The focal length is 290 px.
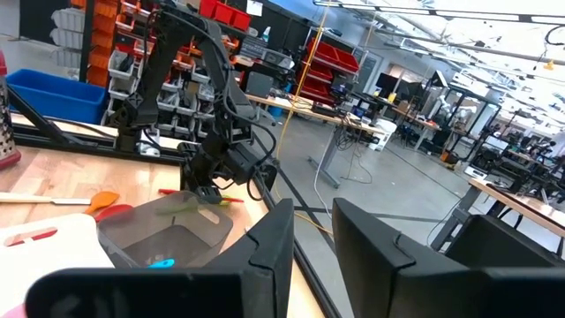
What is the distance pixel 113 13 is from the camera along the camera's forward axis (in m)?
2.148

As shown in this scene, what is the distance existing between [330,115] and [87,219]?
282.4cm

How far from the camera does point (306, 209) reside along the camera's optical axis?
2.734m

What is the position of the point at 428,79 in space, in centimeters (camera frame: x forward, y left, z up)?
(589.1, -302.1, 172.1)

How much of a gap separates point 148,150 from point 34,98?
1638 mm

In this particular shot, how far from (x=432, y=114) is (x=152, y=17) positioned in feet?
20.934

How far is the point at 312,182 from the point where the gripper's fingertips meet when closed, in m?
3.301

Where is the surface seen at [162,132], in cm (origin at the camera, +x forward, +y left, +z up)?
(253.5, 107.2, 25.8)

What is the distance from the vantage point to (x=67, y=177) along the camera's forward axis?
2.011 feet

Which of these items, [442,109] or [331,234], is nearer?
[331,234]

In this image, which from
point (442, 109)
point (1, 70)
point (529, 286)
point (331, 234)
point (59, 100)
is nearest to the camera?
point (529, 286)

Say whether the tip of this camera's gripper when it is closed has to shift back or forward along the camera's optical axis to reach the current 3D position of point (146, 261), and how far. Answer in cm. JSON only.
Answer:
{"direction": "forward", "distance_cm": 38.4}

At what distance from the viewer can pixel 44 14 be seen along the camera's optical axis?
340.5 cm

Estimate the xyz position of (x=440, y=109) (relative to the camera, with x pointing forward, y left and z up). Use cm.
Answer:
(590.5, -326.7, 108.1)

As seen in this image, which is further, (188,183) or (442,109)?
(442,109)

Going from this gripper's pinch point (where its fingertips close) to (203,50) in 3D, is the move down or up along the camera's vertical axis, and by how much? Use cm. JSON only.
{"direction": "up", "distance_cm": 24.5}

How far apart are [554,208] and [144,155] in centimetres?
321.6

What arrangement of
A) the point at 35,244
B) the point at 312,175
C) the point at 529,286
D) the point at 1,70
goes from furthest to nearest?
the point at 312,175, the point at 1,70, the point at 35,244, the point at 529,286

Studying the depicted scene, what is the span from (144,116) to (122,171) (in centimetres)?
14.9

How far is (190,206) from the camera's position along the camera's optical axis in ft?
1.930

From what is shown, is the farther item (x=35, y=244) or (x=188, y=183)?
(x=188, y=183)

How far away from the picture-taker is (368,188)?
3.795 metres

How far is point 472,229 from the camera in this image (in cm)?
209.3

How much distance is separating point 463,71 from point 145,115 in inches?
258.26

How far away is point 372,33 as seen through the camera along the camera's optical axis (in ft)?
19.548

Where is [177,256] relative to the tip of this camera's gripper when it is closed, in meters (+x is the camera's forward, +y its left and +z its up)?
(0.420, 0.208, -0.158)

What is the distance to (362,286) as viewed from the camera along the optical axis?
0.250ft
